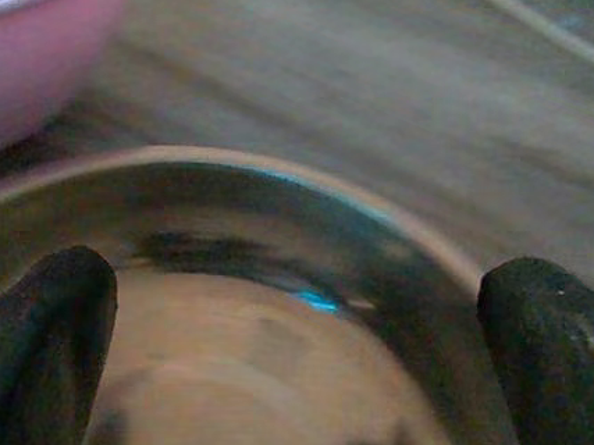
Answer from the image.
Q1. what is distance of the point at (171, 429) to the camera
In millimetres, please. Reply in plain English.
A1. I'd estimate 115 millimeters.

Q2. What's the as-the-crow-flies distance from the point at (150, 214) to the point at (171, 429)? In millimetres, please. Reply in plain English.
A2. 48 millimeters or so.

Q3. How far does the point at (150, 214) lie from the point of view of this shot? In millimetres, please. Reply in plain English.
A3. The depth is 128 millimeters.

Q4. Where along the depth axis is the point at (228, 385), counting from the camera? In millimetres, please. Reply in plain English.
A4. That's 124 millimeters.

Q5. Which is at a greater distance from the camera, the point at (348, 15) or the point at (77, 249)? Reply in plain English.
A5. The point at (348, 15) sits farther back.

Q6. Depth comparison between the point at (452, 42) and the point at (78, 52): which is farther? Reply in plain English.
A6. Farther: the point at (452, 42)

